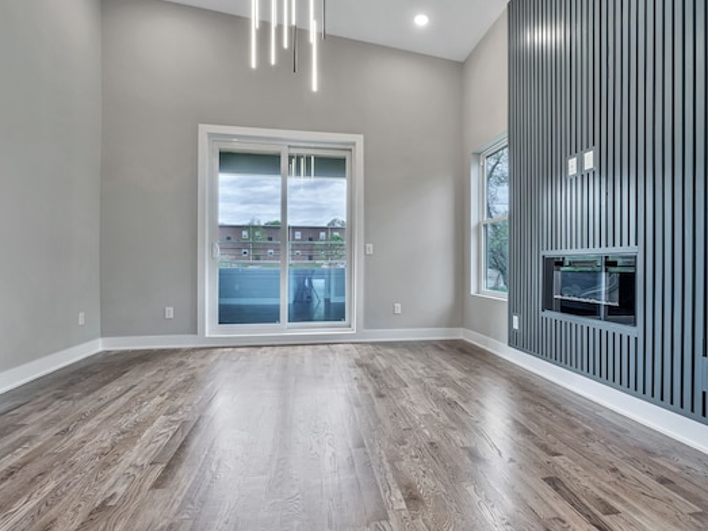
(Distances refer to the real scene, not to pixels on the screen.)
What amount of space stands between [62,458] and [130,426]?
373 millimetres

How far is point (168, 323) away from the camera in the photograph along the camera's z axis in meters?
4.14

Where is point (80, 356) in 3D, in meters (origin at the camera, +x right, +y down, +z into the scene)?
(-2.54, 0.85, 3.67)

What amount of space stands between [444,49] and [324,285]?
10.1 feet

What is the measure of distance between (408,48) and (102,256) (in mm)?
4065

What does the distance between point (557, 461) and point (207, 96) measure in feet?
14.6

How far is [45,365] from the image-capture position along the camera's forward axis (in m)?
3.20

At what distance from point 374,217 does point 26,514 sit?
12.2 ft

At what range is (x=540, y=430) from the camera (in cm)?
202

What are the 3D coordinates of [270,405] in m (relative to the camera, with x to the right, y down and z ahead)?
(-0.53, 0.88, 2.43)

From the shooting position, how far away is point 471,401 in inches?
97.0

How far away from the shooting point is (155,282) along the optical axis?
162 inches

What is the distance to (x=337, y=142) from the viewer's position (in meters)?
4.50

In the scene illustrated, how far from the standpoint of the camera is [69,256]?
11.5 feet

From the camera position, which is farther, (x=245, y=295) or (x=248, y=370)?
(x=245, y=295)

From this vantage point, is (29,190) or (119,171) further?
(119,171)

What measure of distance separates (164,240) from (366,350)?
7.93 feet

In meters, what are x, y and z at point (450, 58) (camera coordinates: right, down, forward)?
(1.17, -2.49, 4.62)

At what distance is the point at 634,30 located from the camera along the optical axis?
2.22 metres

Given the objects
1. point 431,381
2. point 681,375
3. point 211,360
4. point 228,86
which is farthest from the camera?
point 228,86

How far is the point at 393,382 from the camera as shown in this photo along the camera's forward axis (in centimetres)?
289

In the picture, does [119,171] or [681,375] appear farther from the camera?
[119,171]

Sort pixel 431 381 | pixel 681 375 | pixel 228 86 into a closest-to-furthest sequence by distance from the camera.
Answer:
pixel 681 375 < pixel 431 381 < pixel 228 86
